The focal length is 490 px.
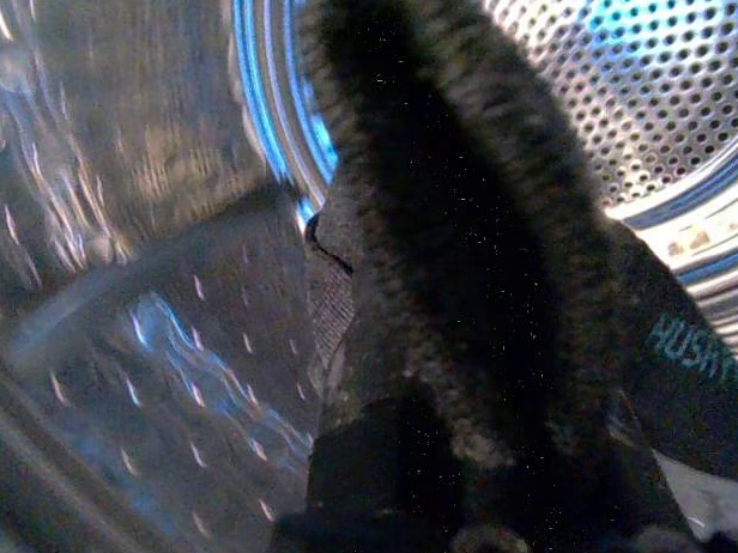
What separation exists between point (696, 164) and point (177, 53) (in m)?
0.466

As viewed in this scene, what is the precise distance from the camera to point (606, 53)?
0.418 m

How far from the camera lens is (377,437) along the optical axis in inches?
2.73

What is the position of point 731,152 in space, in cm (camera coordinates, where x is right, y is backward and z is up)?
(29.9, -39.4, 10.2)

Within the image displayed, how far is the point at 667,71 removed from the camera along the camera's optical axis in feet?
1.336

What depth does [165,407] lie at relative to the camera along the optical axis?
0.300m

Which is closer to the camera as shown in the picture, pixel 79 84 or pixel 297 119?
pixel 79 84

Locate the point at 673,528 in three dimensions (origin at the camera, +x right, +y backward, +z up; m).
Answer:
(0.039, -0.063, -0.033)

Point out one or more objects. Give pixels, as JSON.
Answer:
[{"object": "dark garment", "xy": [467, 286]}]

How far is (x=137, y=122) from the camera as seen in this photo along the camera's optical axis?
416mm

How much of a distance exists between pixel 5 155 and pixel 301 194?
242 mm

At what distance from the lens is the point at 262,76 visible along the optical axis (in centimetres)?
46.2

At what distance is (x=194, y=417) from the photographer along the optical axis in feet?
1.004

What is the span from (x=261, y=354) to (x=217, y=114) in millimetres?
242

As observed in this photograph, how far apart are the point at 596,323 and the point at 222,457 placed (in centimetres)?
28.1

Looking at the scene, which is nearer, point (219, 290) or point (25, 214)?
point (25, 214)

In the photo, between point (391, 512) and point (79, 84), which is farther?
point (79, 84)

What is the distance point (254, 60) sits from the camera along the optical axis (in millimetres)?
456
